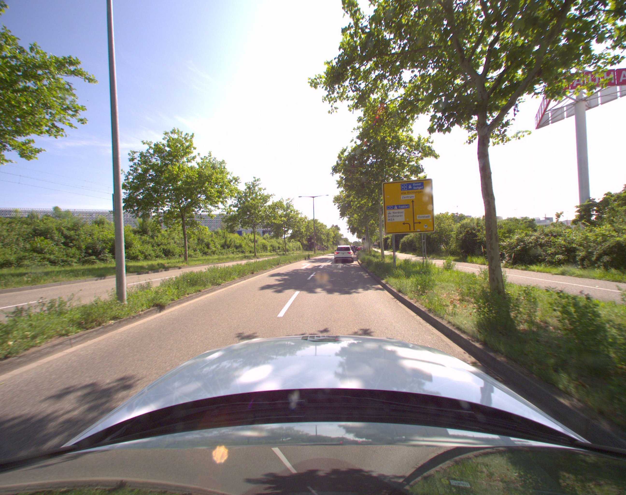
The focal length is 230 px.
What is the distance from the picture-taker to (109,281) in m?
12.1

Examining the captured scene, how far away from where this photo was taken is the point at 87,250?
25582 millimetres

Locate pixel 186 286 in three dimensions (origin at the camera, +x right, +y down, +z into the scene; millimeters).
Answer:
(-3853, 1172, 6912)

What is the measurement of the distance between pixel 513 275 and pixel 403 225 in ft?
18.5

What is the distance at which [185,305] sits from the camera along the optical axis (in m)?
6.36

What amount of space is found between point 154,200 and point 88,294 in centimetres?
1705

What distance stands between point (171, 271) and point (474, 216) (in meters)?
25.0

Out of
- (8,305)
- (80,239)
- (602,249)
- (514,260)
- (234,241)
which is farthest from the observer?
(234,241)

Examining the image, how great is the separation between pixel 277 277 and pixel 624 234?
48.6 ft

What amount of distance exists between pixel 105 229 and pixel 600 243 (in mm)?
47326

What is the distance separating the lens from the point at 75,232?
28.0 m

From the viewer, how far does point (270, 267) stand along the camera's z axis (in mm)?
15825

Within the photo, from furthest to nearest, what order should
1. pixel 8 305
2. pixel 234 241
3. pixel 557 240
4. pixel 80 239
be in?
1. pixel 234 241
2. pixel 80 239
3. pixel 557 240
4. pixel 8 305

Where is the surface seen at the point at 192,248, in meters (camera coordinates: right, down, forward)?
(-21.67, 0.36, 40.77)

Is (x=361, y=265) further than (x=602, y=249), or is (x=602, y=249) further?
(x=361, y=265)

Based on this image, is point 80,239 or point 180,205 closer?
point 180,205

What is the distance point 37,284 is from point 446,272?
17.9 m

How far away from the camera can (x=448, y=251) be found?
24445mm

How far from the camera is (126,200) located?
18915 millimetres

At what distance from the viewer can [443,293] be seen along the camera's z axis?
6.59 m

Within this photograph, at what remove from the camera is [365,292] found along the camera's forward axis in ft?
25.8

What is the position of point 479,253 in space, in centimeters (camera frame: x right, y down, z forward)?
(1257, 53, 1819)

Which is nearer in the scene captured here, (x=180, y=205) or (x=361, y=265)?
(x=361, y=265)
